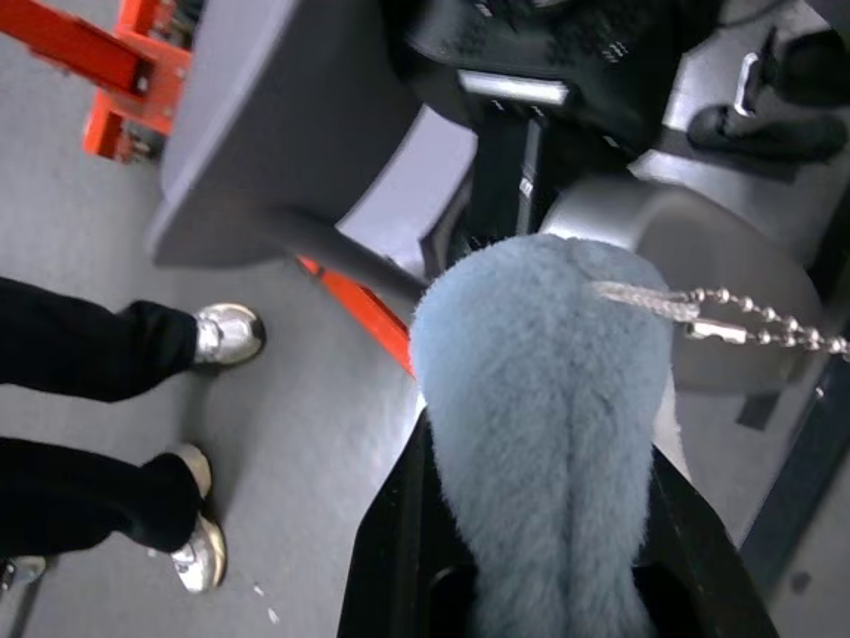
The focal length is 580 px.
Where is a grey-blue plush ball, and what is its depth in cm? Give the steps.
Location: (537, 445)
Endpoints: (437, 469), (651, 472)
Apparent size = sqrt((651 - 437)**2 + (472 - 469)**2) = 214 px
Real size ~ 2.5 cm
Depth = focal length * real size / apparent size = 580 * 2.5 / 214 = 6.8 cm
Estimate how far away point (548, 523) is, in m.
0.063
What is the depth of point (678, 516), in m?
0.065
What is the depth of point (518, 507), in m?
0.064
